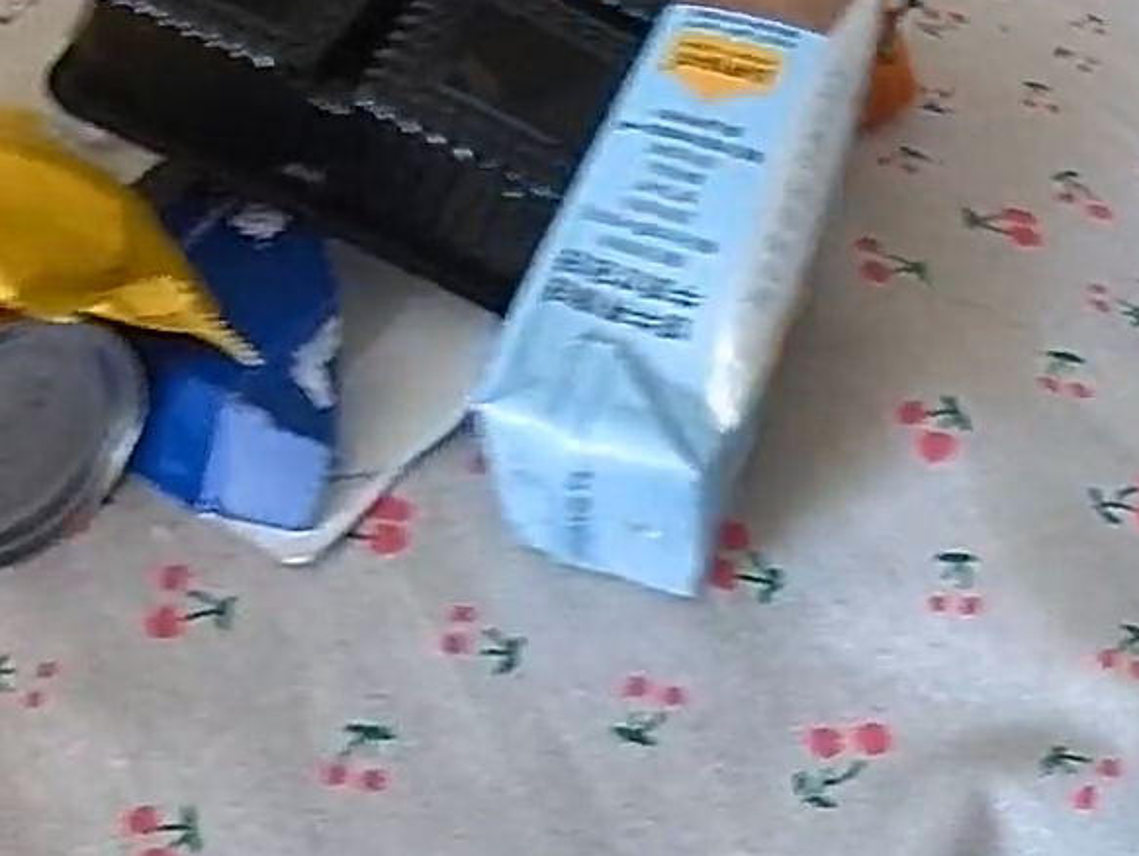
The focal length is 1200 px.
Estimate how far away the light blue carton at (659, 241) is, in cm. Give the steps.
Actual size ≈ 3.9 cm
Opposite edges: (561, 207), (801, 291)
Size in pixels = sqrt((801 - 561)^2 + (291 - 207)^2) = 254 px
Distance from the camera = focal length * actual size / size in pixels = 1200 * 3.9 / 254 = 18.4 cm
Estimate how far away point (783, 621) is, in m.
0.205
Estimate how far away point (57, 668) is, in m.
0.190
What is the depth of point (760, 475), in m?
0.215
